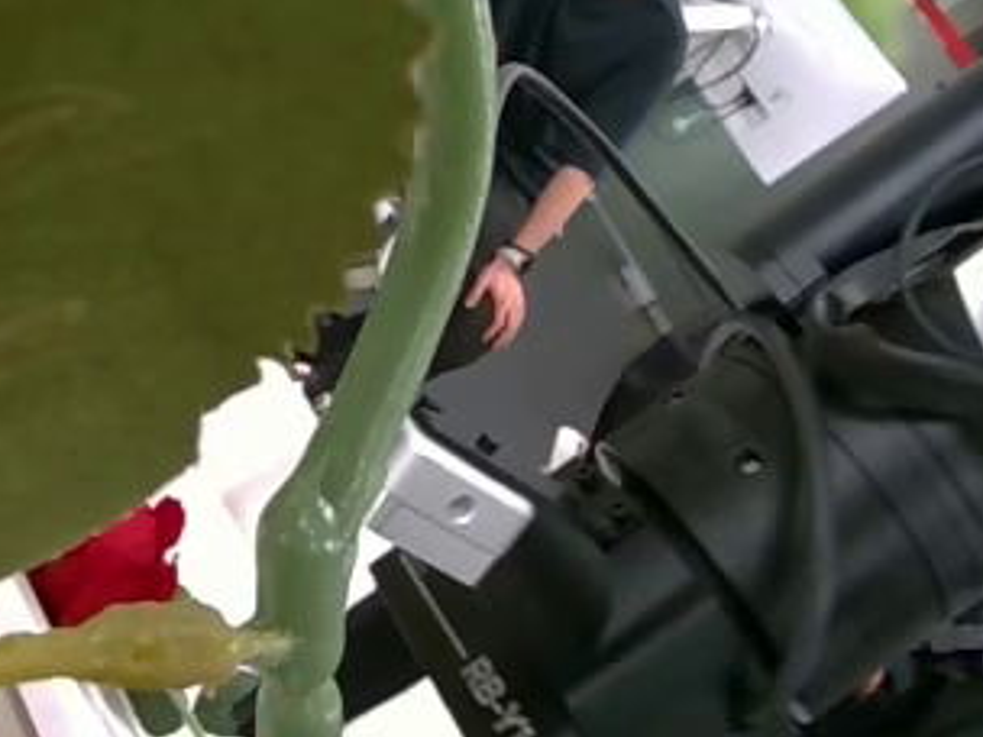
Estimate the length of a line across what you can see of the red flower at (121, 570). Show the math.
True span ≈ 7.2 cm
Opposite edges: (43, 609), (179, 542)
Span in the image = sqrt((179 - 43)^2 + (609 - 542)^2) = 152 px
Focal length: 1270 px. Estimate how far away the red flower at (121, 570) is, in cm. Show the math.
Distance from the camera = focal length * true span / span in the image = 1270 * 7.2 / 152 = 60.2 cm
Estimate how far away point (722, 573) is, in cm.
29.3
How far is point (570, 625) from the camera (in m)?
0.296
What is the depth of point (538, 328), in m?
4.520
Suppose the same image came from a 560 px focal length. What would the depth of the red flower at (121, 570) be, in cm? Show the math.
Distance from the camera = focal length * true span / span in the image = 560 * 7.2 / 152 = 26.5 cm
